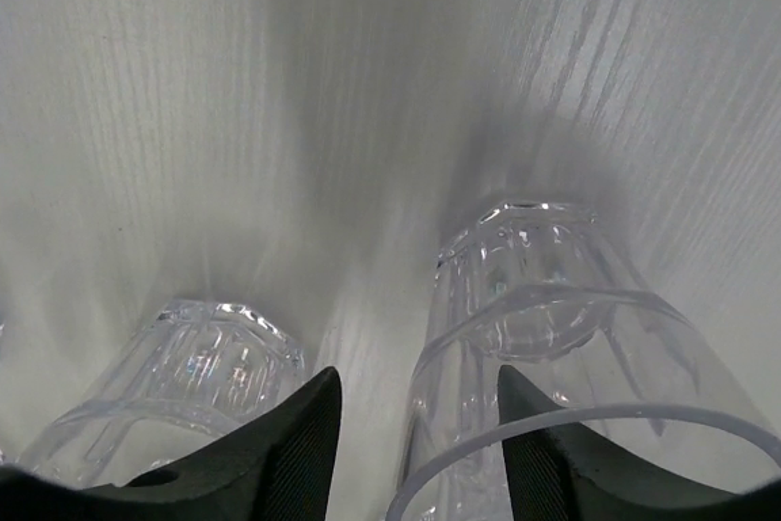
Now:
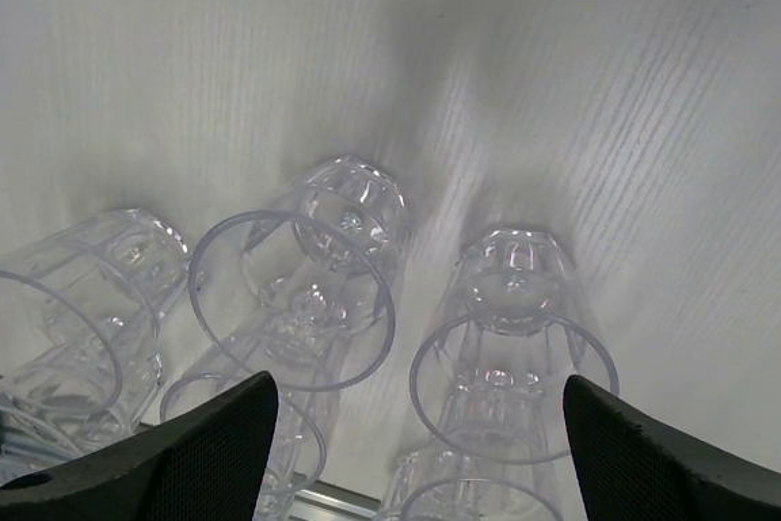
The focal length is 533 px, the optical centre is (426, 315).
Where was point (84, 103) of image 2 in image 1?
out of view
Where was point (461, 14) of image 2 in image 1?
out of view
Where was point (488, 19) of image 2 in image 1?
out of view
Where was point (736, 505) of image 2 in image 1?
on the gripper
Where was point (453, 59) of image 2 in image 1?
out of view
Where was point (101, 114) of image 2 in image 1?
out of view
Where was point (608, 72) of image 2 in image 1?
out of view
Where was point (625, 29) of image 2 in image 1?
out of view
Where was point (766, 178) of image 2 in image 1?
out of view
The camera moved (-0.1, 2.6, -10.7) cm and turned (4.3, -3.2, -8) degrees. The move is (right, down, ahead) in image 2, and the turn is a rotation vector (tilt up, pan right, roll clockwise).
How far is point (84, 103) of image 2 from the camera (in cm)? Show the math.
Match in image 1: out of view, so can't triangulate
Depth ≈ 26.3 cm
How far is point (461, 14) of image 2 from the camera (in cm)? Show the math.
Match in image 1: out of view, so can't triangulate
Depth ≈ 21.9 cm
